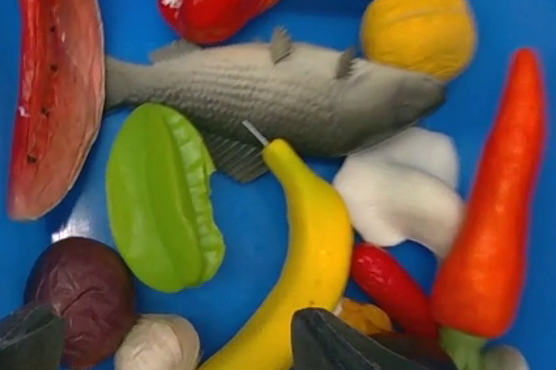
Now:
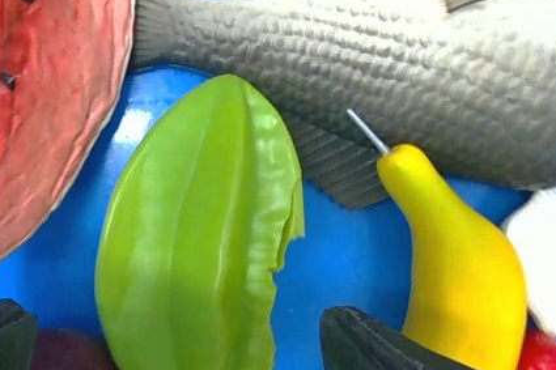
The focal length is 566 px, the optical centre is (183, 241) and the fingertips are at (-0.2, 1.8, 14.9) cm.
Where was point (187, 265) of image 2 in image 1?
[161, 213]
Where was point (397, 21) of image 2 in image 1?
[248, 71]
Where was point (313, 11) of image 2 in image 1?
[204, 69]
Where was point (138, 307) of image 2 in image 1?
[140, 237]
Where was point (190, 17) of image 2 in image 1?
[136, 78]
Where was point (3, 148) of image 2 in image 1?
[44, 148]
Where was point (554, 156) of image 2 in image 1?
[343, 132]
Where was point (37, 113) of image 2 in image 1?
[59, 131]
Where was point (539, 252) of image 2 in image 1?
[354, 193]
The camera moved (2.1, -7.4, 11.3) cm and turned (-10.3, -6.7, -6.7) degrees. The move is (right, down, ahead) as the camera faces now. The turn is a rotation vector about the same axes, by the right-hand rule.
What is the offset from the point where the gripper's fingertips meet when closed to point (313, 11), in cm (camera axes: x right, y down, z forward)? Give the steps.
In image 1: (204, 69)
Lens distortion: small
With the camera's turn undone = (204, 69) rotated by (10.3, 6.7, 6.7) degrees = (303, -45)
Shift in y = -45 − 11 = -56 px
Pixels from centre = -45 − 241 = -286 px
Depth = (focal length × move down − pixels from centre × move ahead) / shift = (566 × (-7.4) − (-286) × 11.3) / (-56) = (-4188.4 − (-3231.8)) / (-56) = -956.6 / (-56) = 17.1 cm
Right of the camera = (x − centre x) × depth / focal length = (313 − 183) × 17.1 / 566 = 3.9 cm
Down from the camera = (y − centre y) × depth / focal length = (11 − 241) × 17.1 / 566 = -6.9 cm
Offset = (right, down, depth) − fingertips = (3.9, -6.9, 17.1) − (-0.2, 1.8, 14.9) = (4.1, -8.7, 2.2) cm
If I closed now, would that point be between the fingertips? no
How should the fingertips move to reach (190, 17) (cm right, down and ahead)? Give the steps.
In image 1: (136, 78)
Lens distortion: small
With the camera's turn undone = (136, 78) rotated by (10.3, 6.7, 6.7) degrees = (228, -40)
Shift in y = -40 − 17 = -57 px
Pixels from centre = -40 − 241 = -281 px
Depth = (focal length × move down − pixels from centre × move ahead) / shift = (566 × (-7.4) − (-281) × 11.3) / (-57) = (-4188.4 − (-3175.3)) / (-57) = -1013.1 / (-57) = 17.8 cm
Right of the camera = (x − centre x) × depth / focal length = (190 − 183) × 17.8 / 566 = 0.2 cm
Down from the camera = (y − centre y) × depth / focal length = (17 − 241) × 17.8 / 566 = -7.0 cm
Offset = (right, down, depth) − fingertips = (0.2, -7.0, 17.8) − (-0.2, 1.8, 14.9) = (0.4, -8.8, 2.9) cm
If I closed now, would that point be between the fingertips? no
